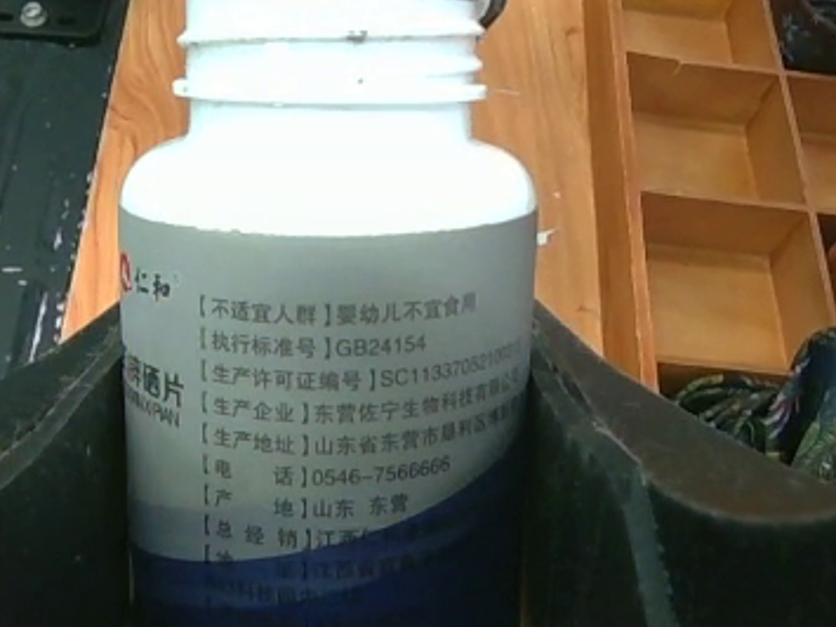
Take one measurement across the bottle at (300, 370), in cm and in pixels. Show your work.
Actual span ≈ 4.5 cm
Edge pixels: (125, 370), (526, 370)
Span in pixels = 526 − 125 = 401 px
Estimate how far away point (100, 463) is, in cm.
10.3
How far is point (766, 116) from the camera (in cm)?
47.8
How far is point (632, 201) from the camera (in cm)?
41.8
